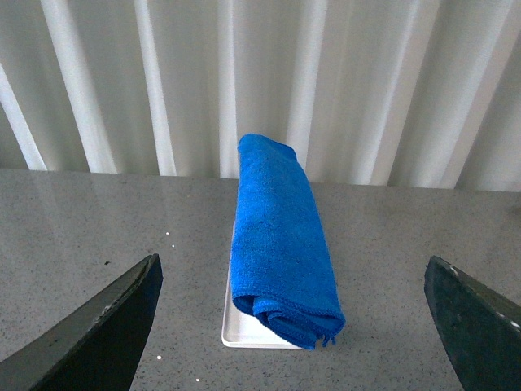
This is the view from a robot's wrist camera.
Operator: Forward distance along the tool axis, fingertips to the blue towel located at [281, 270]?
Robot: About 15.2 cm.
